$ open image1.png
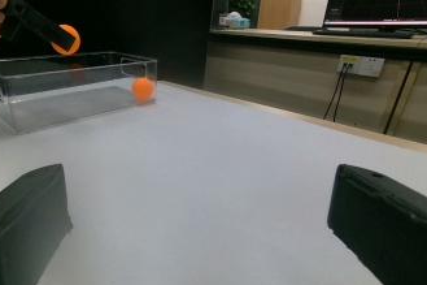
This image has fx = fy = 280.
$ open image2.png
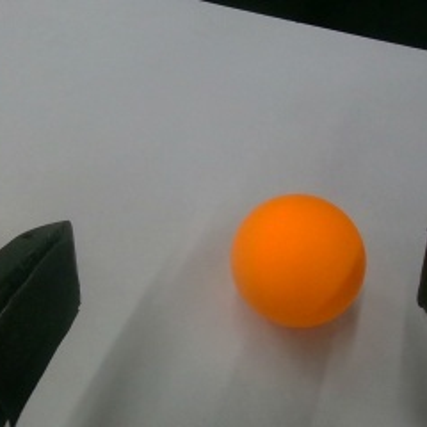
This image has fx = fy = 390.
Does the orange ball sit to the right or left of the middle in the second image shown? Right
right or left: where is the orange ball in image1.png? Left
